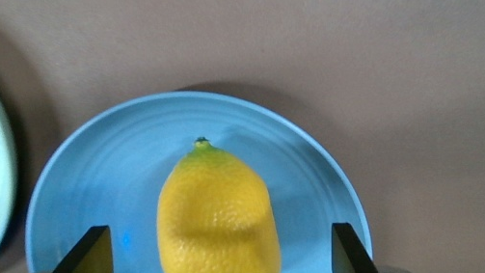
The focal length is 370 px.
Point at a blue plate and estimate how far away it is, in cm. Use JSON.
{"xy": [91, 178], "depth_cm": 21.5}
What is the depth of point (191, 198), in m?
0.171
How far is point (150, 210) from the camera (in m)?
0.221
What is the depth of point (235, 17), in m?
0.207
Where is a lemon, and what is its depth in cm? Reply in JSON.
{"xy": [219, 233], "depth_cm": 16.5}
